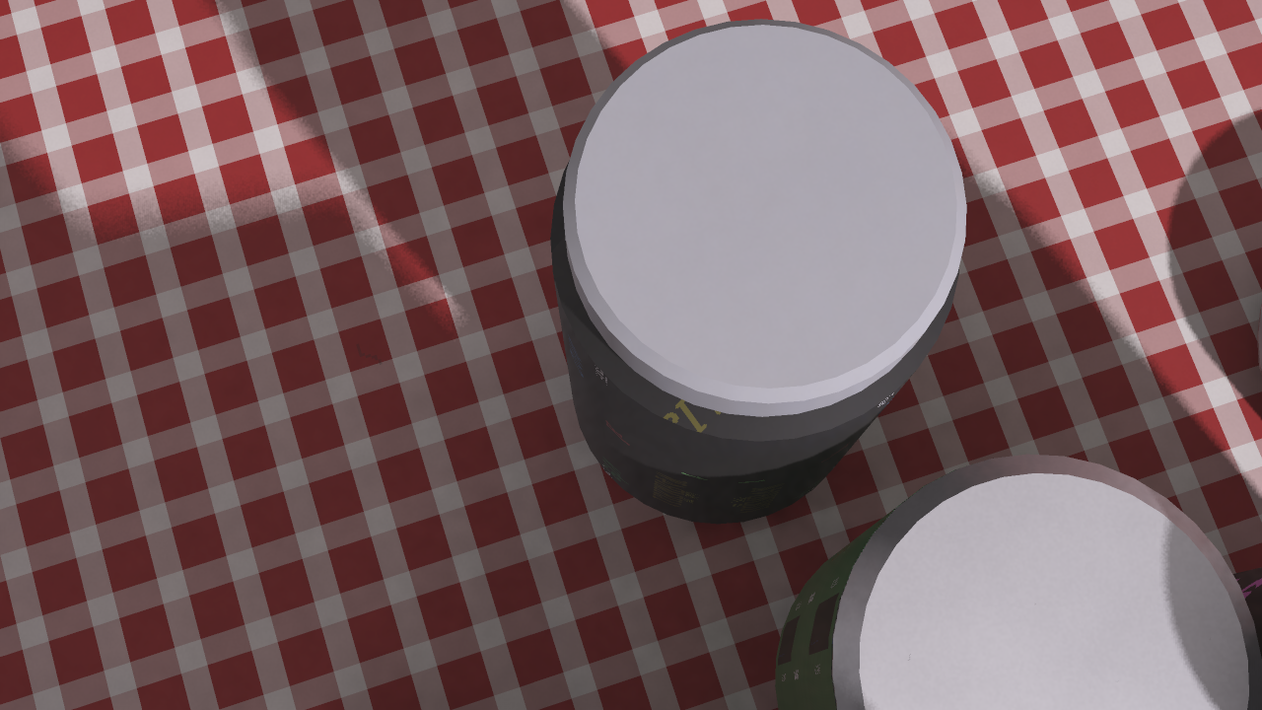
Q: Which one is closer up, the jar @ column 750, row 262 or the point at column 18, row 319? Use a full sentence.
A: The nearer to the camera, of the jar @ column 750, row 262 and the point at column 18, row 319, is the jar @ column 750, row 262.
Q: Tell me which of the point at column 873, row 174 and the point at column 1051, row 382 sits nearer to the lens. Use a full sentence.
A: Comparing the point at column 873, row 174 and the point at column 1051, row 382, the smaller distance from the camera belongs to the point at column 873, row 174.
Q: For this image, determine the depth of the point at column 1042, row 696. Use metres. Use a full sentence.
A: In camera coordinates, the point at column 1042, row 696 has a depth of 0.259 m.
